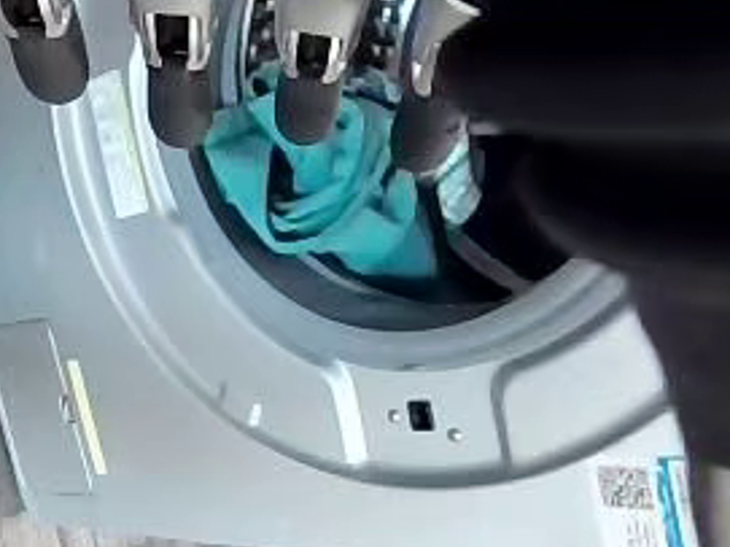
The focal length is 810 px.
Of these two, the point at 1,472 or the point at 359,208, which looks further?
the point at 1,472

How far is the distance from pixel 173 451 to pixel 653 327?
1.856ft

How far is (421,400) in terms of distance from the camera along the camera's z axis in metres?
0.457

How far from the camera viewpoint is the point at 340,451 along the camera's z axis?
0.499 metres

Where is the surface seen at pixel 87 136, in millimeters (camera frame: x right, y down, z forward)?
(-198, -98, 568)

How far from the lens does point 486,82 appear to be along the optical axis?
0.208 feet

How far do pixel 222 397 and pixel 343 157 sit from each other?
0.189 metres

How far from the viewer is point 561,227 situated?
2.64 inches

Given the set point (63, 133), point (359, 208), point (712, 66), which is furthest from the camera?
point (63, 133)

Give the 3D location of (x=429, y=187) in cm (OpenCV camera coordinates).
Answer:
(3.6, -4.9, 45.8)

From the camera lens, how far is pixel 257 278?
1.664 ft

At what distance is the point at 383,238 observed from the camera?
0.467 metres

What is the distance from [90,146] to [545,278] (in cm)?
33.9

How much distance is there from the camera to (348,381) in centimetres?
48.3

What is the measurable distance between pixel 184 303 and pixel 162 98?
37.8 cm

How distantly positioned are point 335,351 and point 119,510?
278mm

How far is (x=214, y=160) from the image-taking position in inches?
20.12

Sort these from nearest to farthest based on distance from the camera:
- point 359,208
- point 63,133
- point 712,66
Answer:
point 712,66 → point 359,208 → point 63,133

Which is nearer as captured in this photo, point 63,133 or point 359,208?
point 359,208

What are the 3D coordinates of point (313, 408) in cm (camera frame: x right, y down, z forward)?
(-3.3, 8.3, 50.4)

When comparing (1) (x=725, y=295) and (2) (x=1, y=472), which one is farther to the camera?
(2) (x=1, y=472)

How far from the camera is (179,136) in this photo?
20.0 centimetres

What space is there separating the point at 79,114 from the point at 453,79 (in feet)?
1.815
